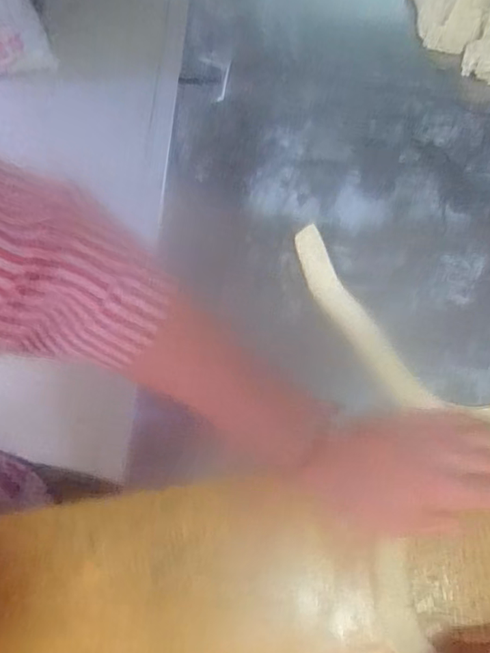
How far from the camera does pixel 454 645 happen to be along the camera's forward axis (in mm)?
350

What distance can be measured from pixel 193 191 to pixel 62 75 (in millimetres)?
1415

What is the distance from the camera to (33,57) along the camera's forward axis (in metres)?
1.71

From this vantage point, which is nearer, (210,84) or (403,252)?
(403,252)

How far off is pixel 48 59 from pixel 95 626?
1.67 metres

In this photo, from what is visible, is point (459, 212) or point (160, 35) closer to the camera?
point (459, 212)

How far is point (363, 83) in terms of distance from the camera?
1.726ft

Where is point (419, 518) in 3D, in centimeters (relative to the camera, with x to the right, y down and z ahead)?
(11.4, 12.5, 32.5)

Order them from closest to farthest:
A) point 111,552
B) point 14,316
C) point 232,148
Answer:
point 14,316, point 111,552, point 232,148

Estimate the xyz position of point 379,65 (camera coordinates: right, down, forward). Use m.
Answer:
(0.129, -0.238, 0.529)

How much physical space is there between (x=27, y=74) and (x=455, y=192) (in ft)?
5.25

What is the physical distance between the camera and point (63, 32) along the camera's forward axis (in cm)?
173.0

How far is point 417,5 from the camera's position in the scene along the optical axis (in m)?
0.52

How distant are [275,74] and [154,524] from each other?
42.4 cm

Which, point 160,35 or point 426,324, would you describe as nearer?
point 426,324

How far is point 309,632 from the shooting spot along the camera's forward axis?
0.37 meters

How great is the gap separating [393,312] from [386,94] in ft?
0.68

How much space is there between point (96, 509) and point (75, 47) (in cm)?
164.8

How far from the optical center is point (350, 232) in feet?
1.56

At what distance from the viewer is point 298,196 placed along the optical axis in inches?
19.27

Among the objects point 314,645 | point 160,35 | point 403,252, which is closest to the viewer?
point 314,645

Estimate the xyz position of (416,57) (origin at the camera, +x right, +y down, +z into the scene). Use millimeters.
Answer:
(161, -244, 520)

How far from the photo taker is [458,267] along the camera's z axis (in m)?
0.45
